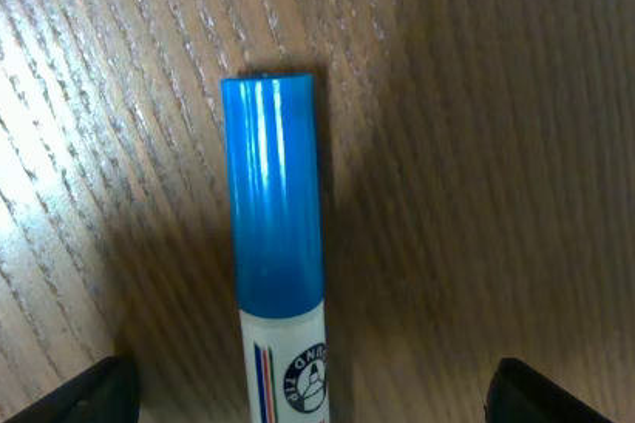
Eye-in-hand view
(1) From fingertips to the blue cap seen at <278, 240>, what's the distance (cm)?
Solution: Roughly 3.3 cm
